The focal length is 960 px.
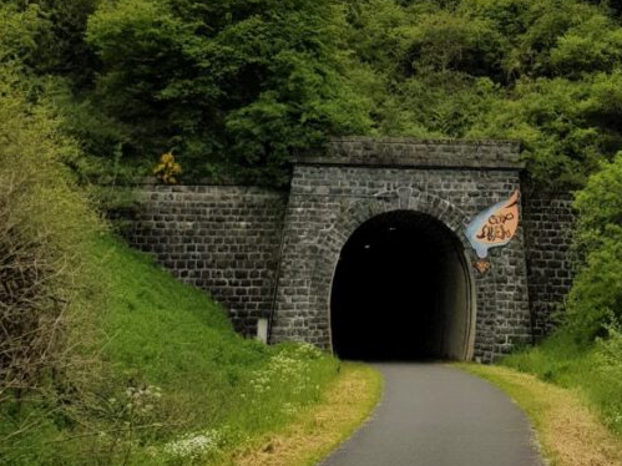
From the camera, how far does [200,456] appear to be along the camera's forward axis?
32.4ft

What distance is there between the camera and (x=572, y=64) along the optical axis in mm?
27958

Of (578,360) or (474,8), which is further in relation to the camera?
(474,8)

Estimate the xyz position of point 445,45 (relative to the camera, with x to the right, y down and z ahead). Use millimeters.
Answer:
(4493, -6287, 31700)

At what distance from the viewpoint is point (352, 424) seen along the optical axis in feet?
41.7

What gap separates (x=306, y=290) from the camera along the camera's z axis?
76.7 ft

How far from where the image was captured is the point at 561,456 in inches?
404

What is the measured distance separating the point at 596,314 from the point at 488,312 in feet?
12.7

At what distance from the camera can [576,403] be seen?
14480 millimetres

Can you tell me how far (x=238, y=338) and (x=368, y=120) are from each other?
7.58m

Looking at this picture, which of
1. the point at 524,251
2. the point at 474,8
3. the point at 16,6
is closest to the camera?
the point at 524,251

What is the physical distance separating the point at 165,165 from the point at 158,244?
1968mm

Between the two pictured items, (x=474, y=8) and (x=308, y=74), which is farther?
(x=474, y=8)

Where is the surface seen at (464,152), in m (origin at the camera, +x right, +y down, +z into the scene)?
(3.80, -1.99, 23.64)

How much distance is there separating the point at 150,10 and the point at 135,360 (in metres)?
12.4

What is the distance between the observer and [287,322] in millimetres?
23282

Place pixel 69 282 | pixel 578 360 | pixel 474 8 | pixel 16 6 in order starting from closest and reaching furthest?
pixel 69 282, pixel 578 360, pixel 16 6, pixel 474 8

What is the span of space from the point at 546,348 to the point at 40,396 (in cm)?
1410

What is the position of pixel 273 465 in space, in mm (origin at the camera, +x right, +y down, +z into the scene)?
(-360, 2337, 10027)

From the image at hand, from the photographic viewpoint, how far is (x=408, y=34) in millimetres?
32551

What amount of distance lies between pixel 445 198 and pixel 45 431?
1514 cm

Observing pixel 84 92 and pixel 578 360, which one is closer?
pixel 578 360

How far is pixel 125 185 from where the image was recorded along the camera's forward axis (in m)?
24.1
